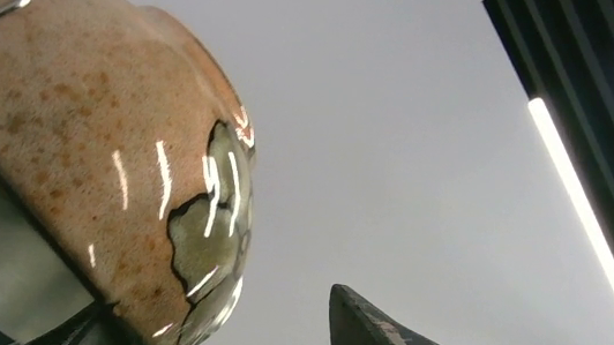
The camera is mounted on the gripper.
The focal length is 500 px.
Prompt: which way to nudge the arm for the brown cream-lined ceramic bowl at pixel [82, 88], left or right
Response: left

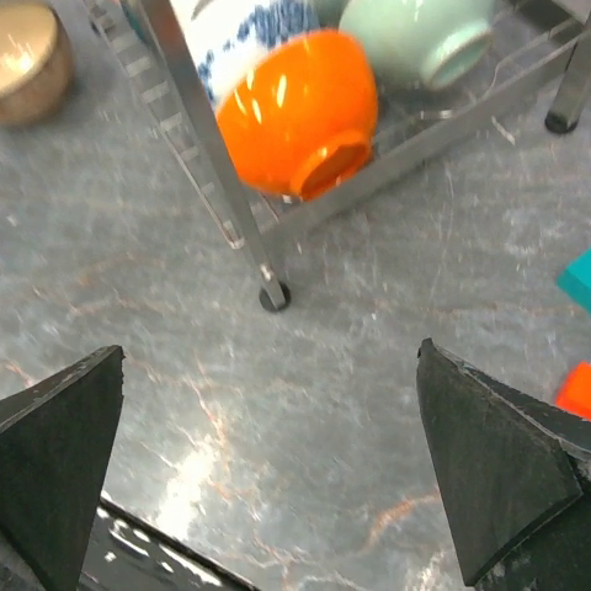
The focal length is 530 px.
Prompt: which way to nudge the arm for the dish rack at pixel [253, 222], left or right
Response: left

